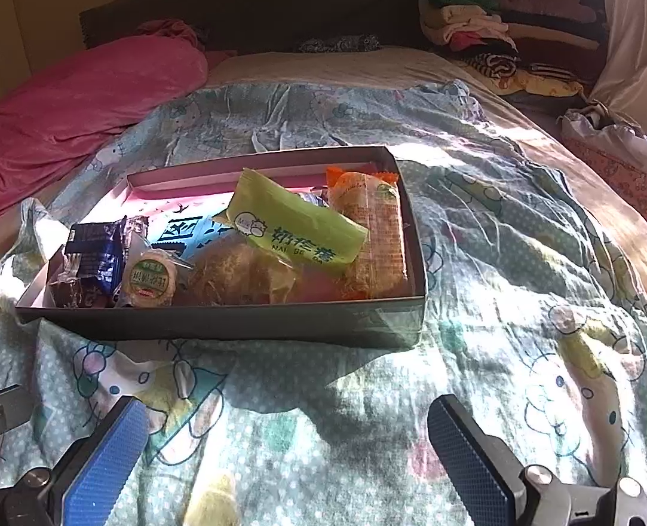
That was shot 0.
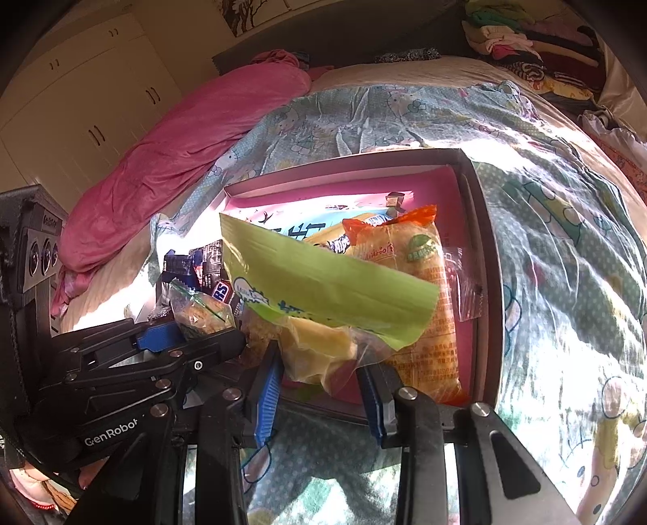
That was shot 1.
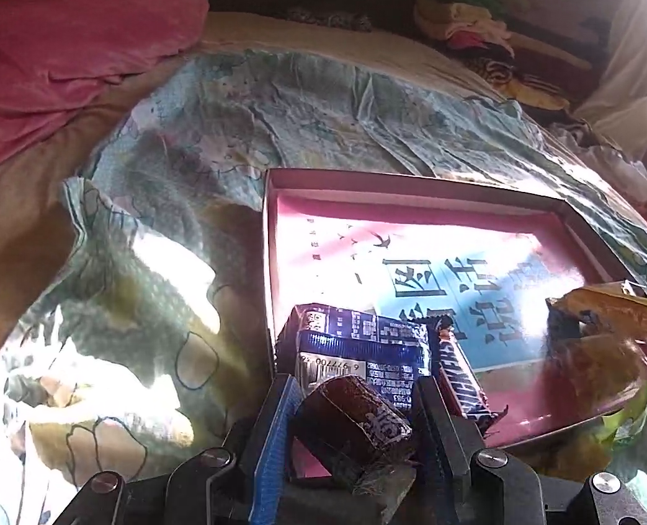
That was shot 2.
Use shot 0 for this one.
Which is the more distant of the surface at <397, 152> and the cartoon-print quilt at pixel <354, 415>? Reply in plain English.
When the surface at <397, 152> and the cartoon-print quilt at pixel <354, 415> are compared by camera distance, the farther is the surface at <397, 152>.
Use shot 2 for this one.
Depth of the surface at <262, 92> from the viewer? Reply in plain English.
The distance between the lens and the surface at <262, 92> is 50 centimeters.
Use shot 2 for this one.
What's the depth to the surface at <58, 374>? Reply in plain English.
The surface at <58, 374> sits 16 centimeters from the camera.
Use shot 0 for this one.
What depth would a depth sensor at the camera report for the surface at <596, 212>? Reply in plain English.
The surface at <596, 212> lies at roughly 30 centimeters from the camera.
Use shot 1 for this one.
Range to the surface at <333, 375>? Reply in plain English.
The depth of the surface at <333, 375> is 9 centimeters.
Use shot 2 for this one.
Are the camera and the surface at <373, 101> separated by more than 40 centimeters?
yes
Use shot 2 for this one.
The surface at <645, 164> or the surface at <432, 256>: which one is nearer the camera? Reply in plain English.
Measured from the camera, the closer of the surface at <645, 164> and the surface at <432, 256> is the surface at <432, 256>.
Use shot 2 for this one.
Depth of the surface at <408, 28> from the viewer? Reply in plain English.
The depth of the surface at <408, 28> is 164 centimeters.
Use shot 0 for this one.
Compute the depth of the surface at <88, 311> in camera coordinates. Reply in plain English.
The range from the camera to the surface at <88, 311> is 20 centimeters.
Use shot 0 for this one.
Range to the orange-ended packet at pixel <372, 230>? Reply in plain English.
The estimated depth of the orange-ended packet at pixel <372, 230> from the camera is 22 centimeters.
